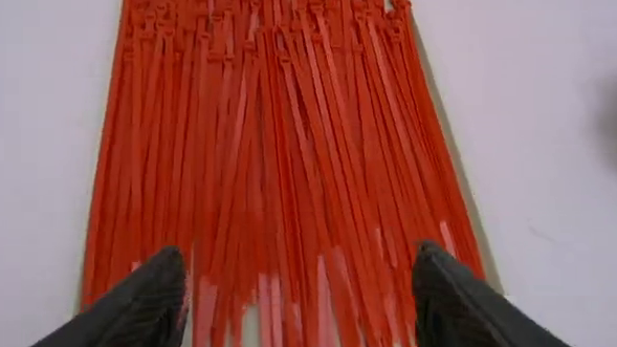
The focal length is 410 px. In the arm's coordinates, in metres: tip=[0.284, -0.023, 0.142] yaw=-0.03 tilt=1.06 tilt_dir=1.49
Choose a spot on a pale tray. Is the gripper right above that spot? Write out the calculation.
Pale tray: pixel (456, 157)
Spot straight below the gripper: (270, 341)
Offset right in the picture ~ 0.138 m
Offset up in the picture ~ 0.126 m
Picture right, in the arm's axes = (cos(yaw), sin(yaw)) = (cos(-0.03), sin(-0.03)) = (1.000, -0.030)
Picture up, in the arm's axes = (-sin(yaw), cos(yaw)) = (0.030, 1.000)
Move = offset right * picture right + offset up * picture up = 0.138 * (1.000, -0.030) + 0.126 * (0.030, 1.000) = (0.142, 0.122) m
New position = tip + move = (0.284, -0.023) + (0.142, 0.122) = (0.426, 0.099) m
Length of the move = sqrt(0.142**2 + 0.122**2) = 0.187 m
Lined up (within 0.02 m)? 0.187 >= 0.02, so no
